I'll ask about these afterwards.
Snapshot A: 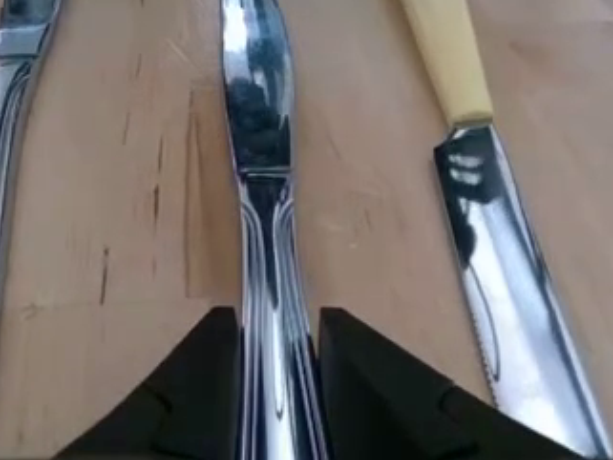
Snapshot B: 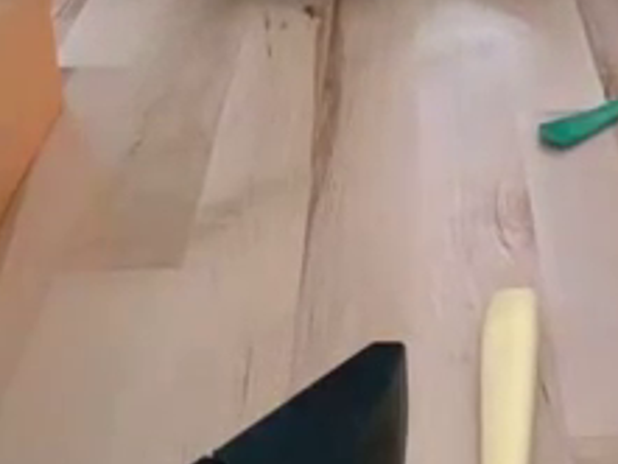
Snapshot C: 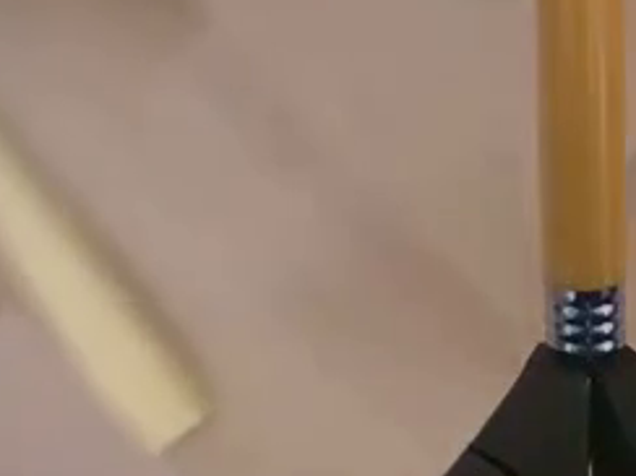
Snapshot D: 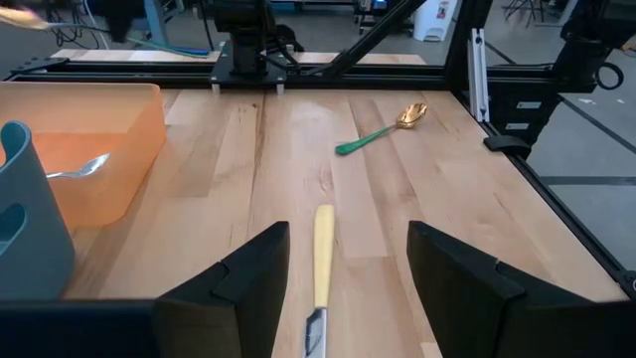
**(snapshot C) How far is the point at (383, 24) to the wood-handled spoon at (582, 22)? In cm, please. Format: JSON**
{"estimate_cm": 14.6}

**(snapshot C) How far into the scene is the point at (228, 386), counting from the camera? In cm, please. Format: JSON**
{"estimate_cm": 24.2}

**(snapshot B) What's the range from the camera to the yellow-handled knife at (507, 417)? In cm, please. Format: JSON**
{"estimate_cm": 28.6}

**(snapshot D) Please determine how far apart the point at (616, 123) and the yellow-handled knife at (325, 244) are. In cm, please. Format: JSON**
{"estimate_cm": 268.6}

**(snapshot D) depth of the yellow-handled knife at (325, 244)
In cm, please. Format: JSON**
{"estimate_cm": 29.9}

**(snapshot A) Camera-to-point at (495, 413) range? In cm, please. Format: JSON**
{"estimate_cm": 7.1}

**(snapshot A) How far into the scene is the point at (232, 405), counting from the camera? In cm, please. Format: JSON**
{"estimate_cm": 7.5}

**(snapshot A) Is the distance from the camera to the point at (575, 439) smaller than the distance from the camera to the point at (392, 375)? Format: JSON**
{"estimate": false}

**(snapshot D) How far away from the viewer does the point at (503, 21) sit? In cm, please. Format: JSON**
{"estimate_cm": 359.9}

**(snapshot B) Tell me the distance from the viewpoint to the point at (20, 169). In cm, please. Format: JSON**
{"estimate_cm": 40.7}

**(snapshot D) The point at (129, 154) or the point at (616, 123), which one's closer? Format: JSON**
{"estimate": "point at (129, 154)"}

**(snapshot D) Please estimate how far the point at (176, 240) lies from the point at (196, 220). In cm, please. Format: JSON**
{"estimate_cm": 2.9}

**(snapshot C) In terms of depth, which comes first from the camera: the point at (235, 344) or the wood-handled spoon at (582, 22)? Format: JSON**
{"estimate": "wood-handled spoon at (582, 22)"}

